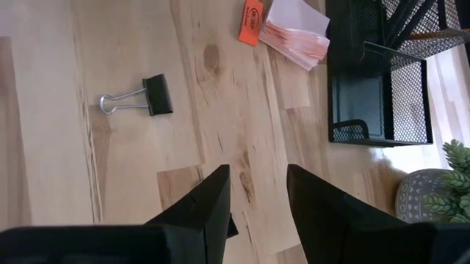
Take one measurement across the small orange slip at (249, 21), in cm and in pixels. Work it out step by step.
Real span ≈ 2.2 cm
Edges: (242, 20), (262, 24)
Span in the image = √((262 − 242)² + (24 − 20)²) = 20 px
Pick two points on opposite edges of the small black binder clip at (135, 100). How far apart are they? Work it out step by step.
Real span ≈ 5.3 cm
Edges: (101, 108), (167, 93)
Span in the image = √((167 − 101)² + (108 − 93)²) = 68 px
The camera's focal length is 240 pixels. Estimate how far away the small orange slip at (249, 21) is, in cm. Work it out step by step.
Depth = focal length × real span / span in the image = 240 × 2.2 / 20 = 26.4 cm
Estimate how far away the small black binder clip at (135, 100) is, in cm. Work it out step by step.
Depth = focal length × real span / span in the image = 240 × 5.3 / 68 = 18.7 cm
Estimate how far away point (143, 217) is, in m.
0.190
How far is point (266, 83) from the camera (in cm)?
24.8
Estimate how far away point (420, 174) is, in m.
0.286
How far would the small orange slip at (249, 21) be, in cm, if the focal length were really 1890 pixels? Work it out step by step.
Depth = focal length × real span / span in the image = 1890 × 2.2 / 20 = 207.9 cm
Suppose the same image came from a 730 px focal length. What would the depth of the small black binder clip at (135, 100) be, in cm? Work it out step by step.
Depth = focal length × real span / span in the image = 730 × 5.3 / 68 = 56.9 cm
